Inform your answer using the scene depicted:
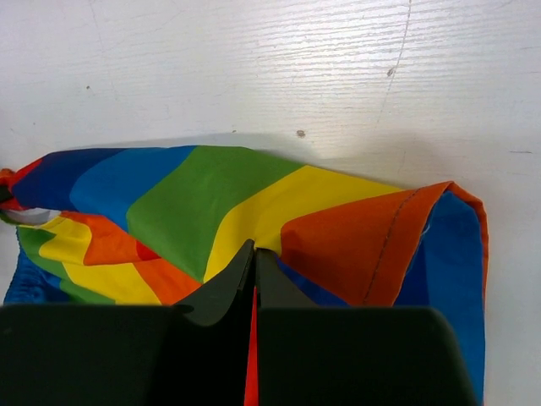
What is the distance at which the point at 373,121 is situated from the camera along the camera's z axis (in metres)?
0.230

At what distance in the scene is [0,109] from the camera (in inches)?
13.91

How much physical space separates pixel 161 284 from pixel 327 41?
10.11 inches

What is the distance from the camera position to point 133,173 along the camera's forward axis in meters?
0.275

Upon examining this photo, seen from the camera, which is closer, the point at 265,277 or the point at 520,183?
the point at 265,277

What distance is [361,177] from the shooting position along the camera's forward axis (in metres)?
0.243

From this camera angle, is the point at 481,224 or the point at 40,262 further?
the point at 40,262

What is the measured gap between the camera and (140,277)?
0.327m

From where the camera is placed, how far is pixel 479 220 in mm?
220

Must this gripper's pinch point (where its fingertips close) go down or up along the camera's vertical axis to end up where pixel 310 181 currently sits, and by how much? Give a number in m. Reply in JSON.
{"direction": "up", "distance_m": 0.036}

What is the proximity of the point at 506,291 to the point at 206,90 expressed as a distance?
0.269 meters

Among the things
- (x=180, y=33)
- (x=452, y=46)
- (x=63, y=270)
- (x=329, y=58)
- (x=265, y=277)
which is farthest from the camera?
(x=63, y=270)

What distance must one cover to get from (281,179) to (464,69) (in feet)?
0.445

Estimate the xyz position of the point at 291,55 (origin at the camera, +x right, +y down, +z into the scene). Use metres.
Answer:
(0.015, -0.109, 0.236)

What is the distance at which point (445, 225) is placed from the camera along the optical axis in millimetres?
218

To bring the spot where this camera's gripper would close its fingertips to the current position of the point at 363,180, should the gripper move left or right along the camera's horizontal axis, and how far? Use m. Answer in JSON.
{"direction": "right", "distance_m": 0.072}

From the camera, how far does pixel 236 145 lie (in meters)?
0.271

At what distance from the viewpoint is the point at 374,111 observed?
0.228 m

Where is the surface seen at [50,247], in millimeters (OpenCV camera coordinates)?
(-233, 42, 347)

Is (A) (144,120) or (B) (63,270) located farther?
(B) (63,270)

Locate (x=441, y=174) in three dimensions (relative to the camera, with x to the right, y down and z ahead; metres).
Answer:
(0.117, -0.023, 0.225)

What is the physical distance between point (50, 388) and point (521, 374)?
0.319 metres

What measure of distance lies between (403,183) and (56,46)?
330mm

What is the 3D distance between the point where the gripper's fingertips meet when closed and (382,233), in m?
0.063

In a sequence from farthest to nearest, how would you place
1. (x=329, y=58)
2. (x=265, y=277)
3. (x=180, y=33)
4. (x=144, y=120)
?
(x=144, y=120), (x=180, y=33), (x=329, y=58), (x=265, y=277)

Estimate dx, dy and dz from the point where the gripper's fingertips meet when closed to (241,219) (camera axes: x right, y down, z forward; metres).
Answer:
(-0.013, -0.009, 0.069)

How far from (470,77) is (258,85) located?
0.465ft
